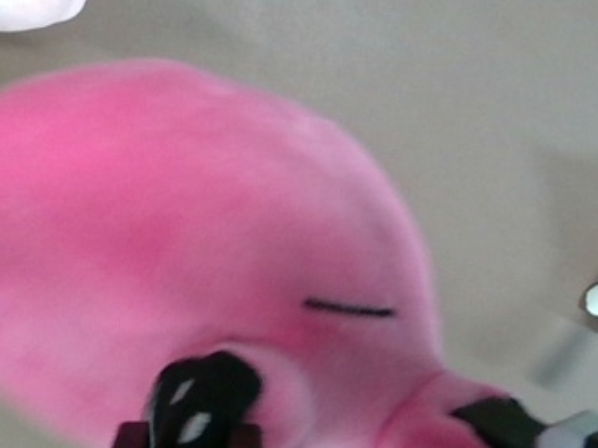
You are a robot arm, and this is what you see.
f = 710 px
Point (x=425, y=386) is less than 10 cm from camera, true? no
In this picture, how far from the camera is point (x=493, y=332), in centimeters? 82.0 cm
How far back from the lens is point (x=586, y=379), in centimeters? 92.8 cm
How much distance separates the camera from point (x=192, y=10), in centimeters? 53.4 cm
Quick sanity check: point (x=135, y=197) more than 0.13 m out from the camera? yes
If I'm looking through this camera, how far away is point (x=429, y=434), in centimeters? 19.5 cm
